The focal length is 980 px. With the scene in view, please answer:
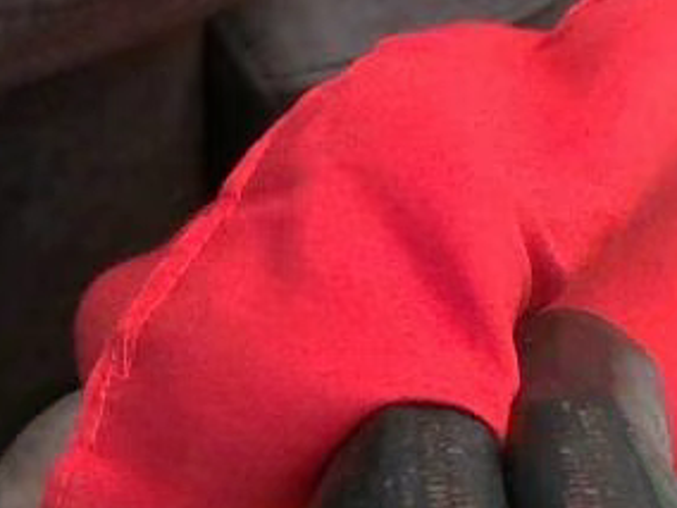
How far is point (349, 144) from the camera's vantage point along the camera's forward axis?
0.10 metres

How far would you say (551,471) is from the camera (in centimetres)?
6.5

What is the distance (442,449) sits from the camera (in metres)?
0.07

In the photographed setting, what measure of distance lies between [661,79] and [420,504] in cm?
7.7

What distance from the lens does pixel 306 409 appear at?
3.00 inches

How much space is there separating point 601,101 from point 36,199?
0.18 m

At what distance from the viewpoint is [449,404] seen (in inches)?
2.86

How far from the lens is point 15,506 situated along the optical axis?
33.5 cm

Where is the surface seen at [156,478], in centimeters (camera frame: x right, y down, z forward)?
(-1.6, 1.9, 8.3)

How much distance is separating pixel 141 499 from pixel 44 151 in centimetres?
18.3

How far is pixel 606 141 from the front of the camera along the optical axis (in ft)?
0.35

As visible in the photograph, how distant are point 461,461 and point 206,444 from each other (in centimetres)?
2.4

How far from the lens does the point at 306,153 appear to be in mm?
97

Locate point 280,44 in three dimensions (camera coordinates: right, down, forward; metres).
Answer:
(-0.018, -0.065, 0.310)

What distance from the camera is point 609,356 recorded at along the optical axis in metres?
0.08

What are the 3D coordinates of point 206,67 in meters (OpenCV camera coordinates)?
(-0.040, -0.057, 0.303)

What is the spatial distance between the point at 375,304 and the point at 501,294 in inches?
0.42
